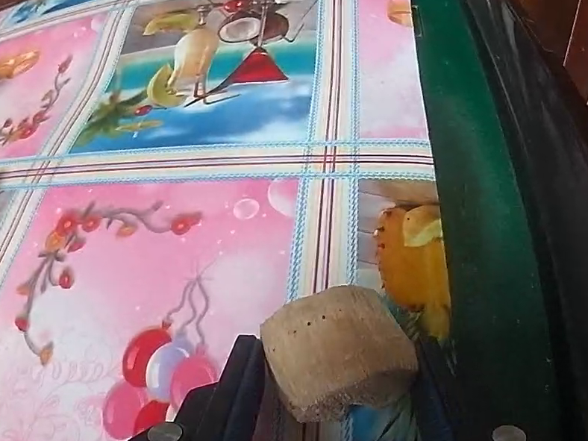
### What's the distance to the beige chunk at pixel [336, 351] from the camera position?
Approx. 10.3 cm

### In the real world, how wide is the beige chunk at pixel [336, 351]?
Approx. 3.3 cm

